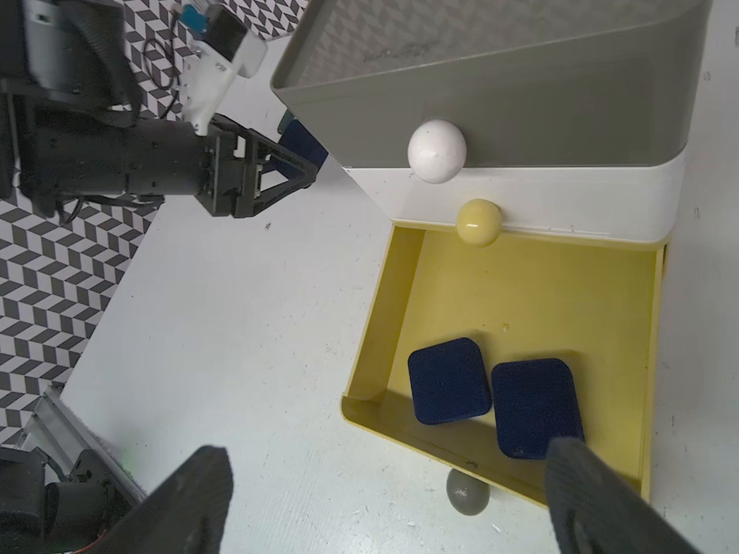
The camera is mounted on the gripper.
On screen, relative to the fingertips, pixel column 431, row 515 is lower.
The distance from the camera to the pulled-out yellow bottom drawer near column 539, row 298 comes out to 0.303 metres.
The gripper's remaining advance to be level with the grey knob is 0.093 metres.
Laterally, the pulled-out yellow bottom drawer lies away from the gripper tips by 0.131 metres to the right.
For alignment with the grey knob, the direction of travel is right.
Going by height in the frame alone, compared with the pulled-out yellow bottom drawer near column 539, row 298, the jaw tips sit lower.
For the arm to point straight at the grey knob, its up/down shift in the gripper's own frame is 0.161 metres down.
